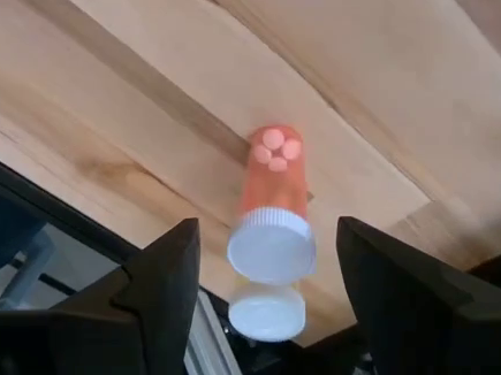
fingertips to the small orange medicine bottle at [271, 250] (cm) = 0.6
